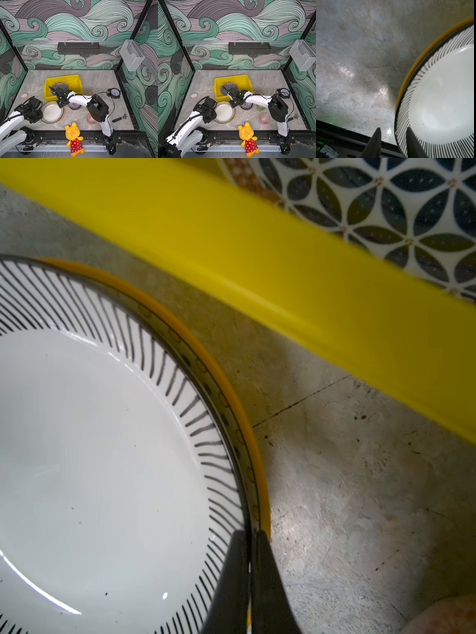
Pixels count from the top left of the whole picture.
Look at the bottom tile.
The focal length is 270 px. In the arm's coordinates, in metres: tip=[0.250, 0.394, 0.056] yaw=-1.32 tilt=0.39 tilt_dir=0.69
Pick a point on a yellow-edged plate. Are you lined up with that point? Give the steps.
Yellow-edged plate: pixel (227, 394)
Spot straight below the gripper: (261, 483)
Offset right in the picture ≈ -0.007 m
Offset up in the picture ≈ 0.049 m
Picture right, in the arm's axes = (cos(yaw), sin(yaw)) = (cos(-1.32), sin(-1.32)) = (0.248, -0.969)
Picture up, in the arm's axes = (-sin(yaw), cos(yaw)) = (0.969, 0.248)
Move = offset right · picture right + offset up · picture up = -0.007 · (0.248, -0.969) + 0.049 · (0.969, 0.248) = (0.046, 0.019) m
New position = tip + move = (0.250, 0.394) + (0.046, 0.019) = (0.296, 0.413) m
Length of the move = √(0.046² + 0.019²) = 0.050 m
Lined up (within 0.02 m)? 0.050 ≥ 0.02, so no
